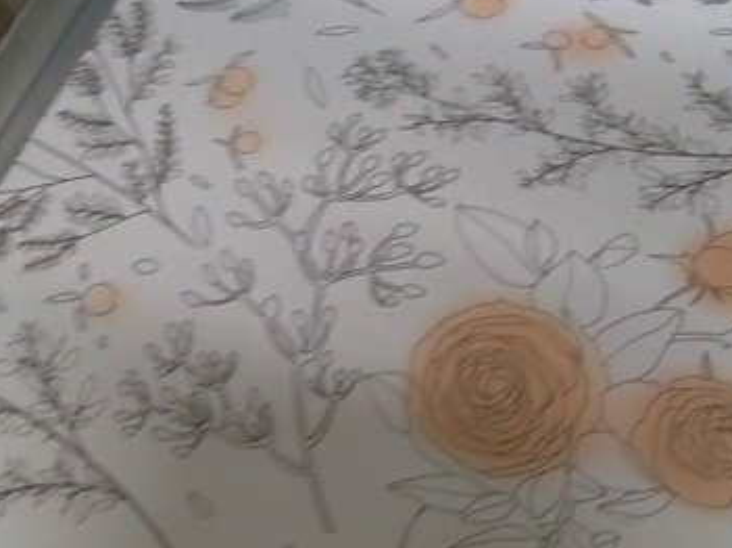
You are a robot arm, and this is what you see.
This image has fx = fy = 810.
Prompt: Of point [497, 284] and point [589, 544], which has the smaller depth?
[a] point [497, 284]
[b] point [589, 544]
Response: b

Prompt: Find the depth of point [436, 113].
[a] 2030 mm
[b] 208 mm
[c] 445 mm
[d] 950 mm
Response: b

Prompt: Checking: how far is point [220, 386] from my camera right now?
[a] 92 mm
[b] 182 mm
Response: b

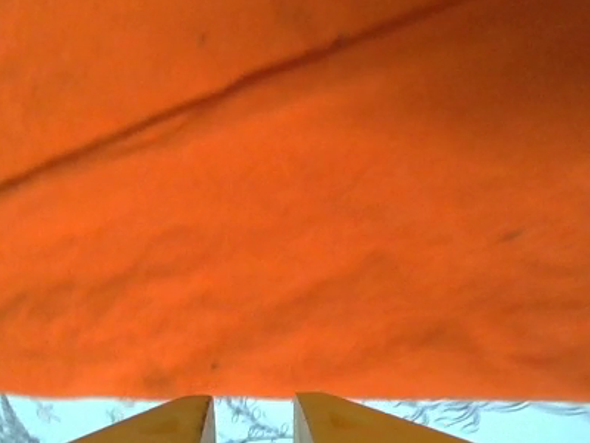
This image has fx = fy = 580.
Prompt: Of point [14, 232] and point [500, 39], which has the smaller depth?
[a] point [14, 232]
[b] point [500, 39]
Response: b

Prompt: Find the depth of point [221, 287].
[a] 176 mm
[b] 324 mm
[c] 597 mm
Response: a

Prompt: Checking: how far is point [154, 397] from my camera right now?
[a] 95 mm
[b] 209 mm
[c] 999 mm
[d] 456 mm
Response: b

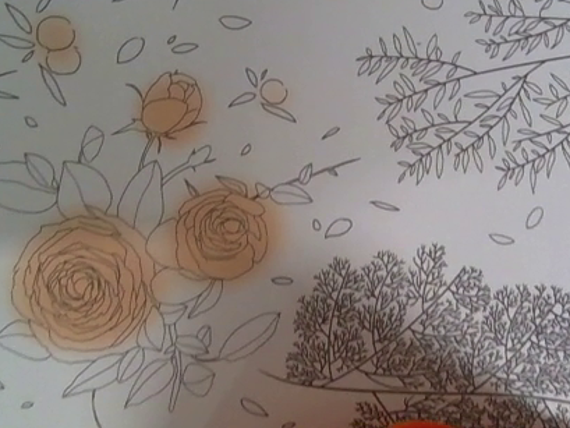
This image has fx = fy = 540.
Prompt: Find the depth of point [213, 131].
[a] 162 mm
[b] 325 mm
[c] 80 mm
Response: a

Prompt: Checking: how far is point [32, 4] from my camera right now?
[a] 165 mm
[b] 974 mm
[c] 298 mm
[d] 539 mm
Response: a

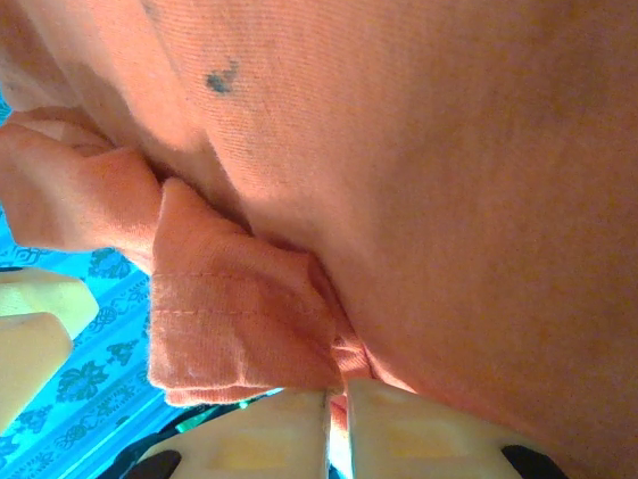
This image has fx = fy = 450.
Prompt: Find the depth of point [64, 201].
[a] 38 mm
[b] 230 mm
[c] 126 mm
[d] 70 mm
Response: c

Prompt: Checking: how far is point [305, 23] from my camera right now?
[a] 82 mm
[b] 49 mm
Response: b

